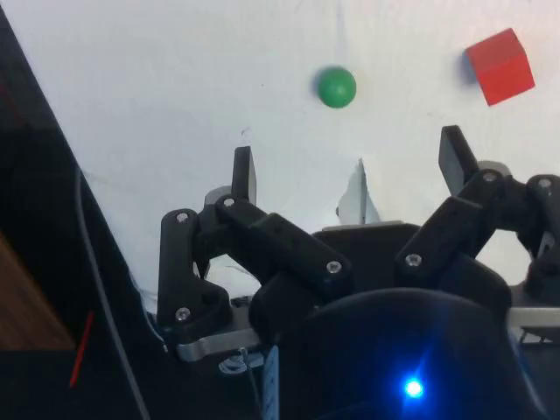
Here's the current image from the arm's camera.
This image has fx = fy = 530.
What does the green ball measure across? Round it. roughly 4 centimeters
Find the depth of the green ball. Round it. roughly 57 centimeters
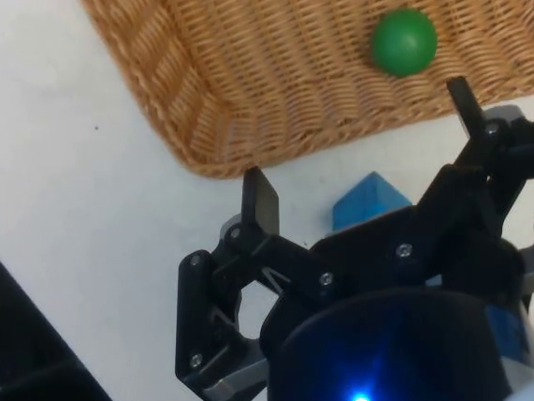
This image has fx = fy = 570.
Find the depth of the basket at (251, 73). Round it. roughly 42 centimeters
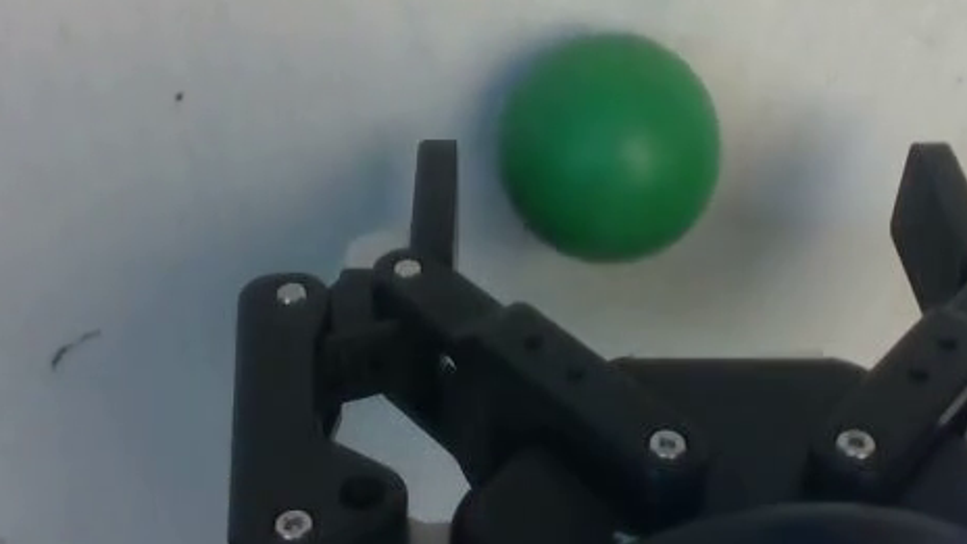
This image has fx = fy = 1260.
Find the depth of the green ball. Round it. roughly 23 centimeters
